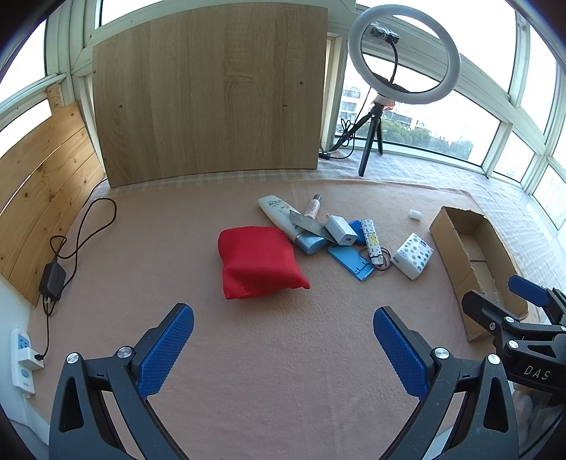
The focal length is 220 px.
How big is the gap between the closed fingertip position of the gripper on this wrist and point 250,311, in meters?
0.16

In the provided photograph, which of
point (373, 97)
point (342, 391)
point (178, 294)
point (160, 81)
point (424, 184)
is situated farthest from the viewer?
point (424, 184)

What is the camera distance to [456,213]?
0.35 m

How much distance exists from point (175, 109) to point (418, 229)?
581mm

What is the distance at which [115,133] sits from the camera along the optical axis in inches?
14.24

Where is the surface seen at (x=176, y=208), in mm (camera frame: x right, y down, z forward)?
(-216, -64, 395)

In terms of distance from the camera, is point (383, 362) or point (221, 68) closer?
point (383, 362)

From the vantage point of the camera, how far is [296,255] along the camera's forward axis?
33.6 cm

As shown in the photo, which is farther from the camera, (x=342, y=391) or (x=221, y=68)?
(x=221, y=68)

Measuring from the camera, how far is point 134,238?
1.110ft

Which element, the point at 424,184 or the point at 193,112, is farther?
the point at 424,184

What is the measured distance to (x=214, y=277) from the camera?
0.992 feet

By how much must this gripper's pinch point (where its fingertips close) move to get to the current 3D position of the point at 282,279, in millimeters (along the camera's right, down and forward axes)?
(-2, 11, 127)

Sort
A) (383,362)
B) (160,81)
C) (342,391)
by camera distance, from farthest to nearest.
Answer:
(160,81), (383,362), (342,391)

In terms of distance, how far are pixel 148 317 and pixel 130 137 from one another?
0.42 meters

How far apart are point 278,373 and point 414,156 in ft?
2.59

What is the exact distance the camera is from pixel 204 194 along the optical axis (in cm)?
42.6

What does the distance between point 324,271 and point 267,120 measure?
340mm

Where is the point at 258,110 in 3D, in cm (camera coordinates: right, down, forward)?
(-5.5, -27.9, 40.5)

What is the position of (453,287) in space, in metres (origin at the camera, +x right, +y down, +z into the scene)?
(0.308, 0.085, 0.302)

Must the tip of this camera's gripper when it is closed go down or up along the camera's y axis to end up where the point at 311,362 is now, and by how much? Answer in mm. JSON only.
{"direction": "down", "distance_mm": 111}

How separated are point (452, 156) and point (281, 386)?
1.03 meters

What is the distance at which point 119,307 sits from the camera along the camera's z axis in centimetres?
24.9

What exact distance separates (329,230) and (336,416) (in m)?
0.27

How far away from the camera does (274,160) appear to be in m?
0.49

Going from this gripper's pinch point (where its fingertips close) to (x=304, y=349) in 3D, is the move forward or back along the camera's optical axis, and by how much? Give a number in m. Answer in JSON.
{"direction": "forward", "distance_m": 0.112}

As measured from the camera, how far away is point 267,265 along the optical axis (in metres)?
0.26
